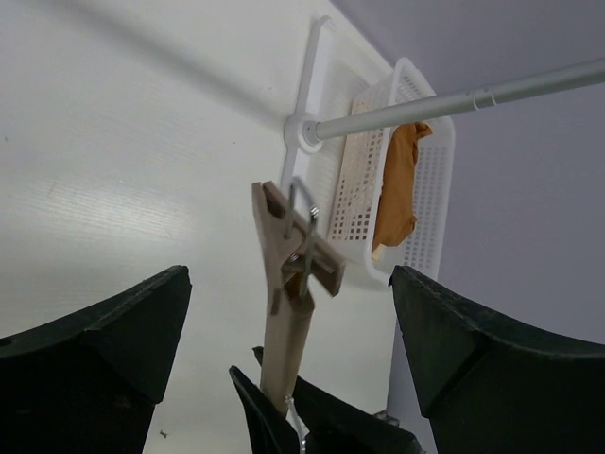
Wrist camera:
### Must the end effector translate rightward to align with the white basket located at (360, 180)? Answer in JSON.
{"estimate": true}

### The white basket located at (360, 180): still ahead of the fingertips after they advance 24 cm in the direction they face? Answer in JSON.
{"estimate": true}

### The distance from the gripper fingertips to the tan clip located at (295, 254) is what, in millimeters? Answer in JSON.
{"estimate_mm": 13}

